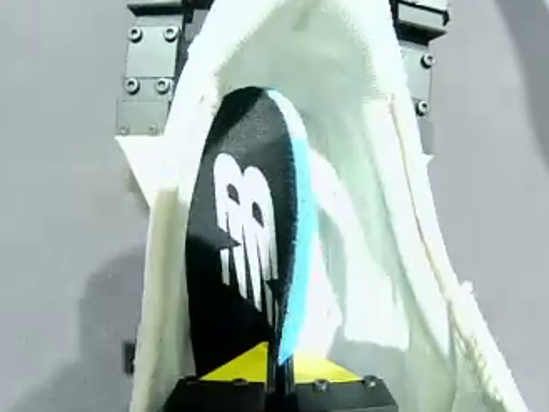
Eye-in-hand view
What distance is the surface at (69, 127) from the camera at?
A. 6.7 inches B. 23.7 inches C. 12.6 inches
A. 6.7 inches

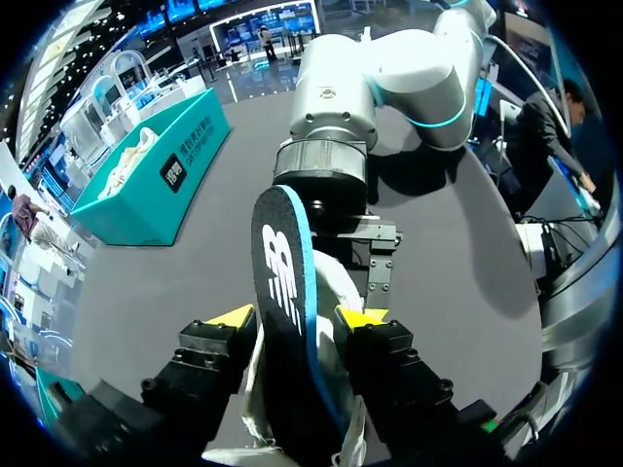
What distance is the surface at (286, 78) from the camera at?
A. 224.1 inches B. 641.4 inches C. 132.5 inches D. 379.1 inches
C. 132.5 inches

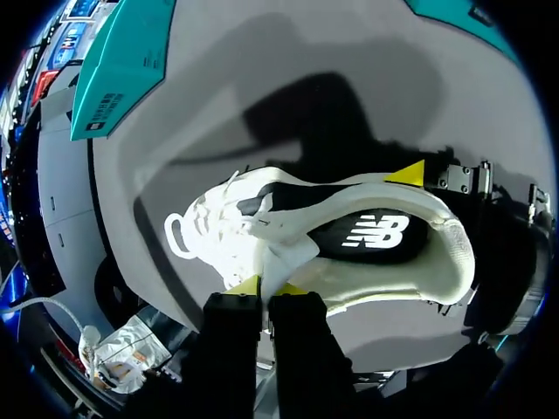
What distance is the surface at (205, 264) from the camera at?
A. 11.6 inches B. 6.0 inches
A. 11.6 inches

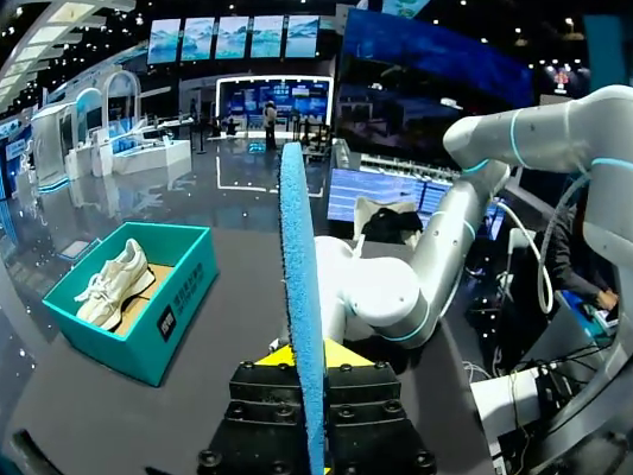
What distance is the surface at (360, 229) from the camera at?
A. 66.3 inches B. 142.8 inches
A. 66.3 inches

